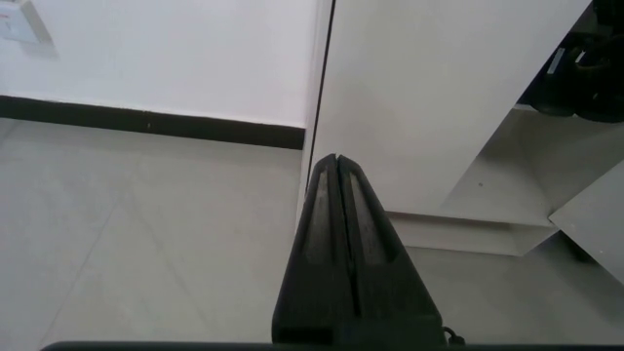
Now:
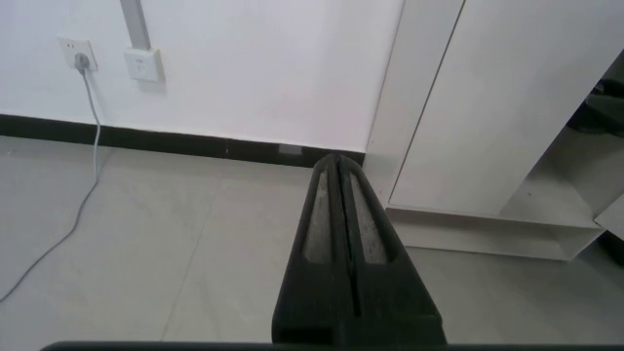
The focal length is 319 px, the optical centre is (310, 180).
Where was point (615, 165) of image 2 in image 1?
[580, 154]
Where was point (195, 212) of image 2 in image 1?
[99, 197]
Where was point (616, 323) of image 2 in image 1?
[561, 329]
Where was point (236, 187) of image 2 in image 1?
[152, 168]
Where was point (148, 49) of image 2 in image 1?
[14, 1]
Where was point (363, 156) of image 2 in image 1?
[303, 132]
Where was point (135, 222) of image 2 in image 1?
[28, 209]
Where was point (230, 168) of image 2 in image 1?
[149, 145]
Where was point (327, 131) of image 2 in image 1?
[255, 103]
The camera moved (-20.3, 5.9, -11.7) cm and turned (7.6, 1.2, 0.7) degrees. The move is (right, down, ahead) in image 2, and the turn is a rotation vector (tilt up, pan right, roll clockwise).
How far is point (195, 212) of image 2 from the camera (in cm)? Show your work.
Same point in image 1: (99, 197)
Lens distortion: small
Corrected for the turn = (99, 197) rotated by (-7.6, -1.2, -0.7) degrees = (86, 243)
Disparity in x = 86 - 195 = -109 px
Pixels from centre = 86 - 310 = -224 px
Depth = (focal length · move right - pixels from centre · move ahead) / disparity = (319 · (-20.3) - (-224) · (-11.7)) / (-109) = (-6475.7 - 2620.8) / (-109) = -9096.5 / (-109) = 83.5 cm
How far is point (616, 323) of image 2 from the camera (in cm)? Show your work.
Same point in image 1: (561, 329)
Lens distortion: small
Corrected for the turn = (561, 329) rotated by (-7.6, -1.2, -0.7) degrees = (571, 378)
Disparity in y = 378 - 323 = 55 px
Pixels from centre = 378 - 180 = 198 px
Depth = (focal length · move down - pixels from centre · move ahead) / disparity = (319 · 5.9 - 198 · (-11.7)) / 55 = (1882.1 - (-2316.6)) / 55 = 4198.7 / 55 = 76.3 cm
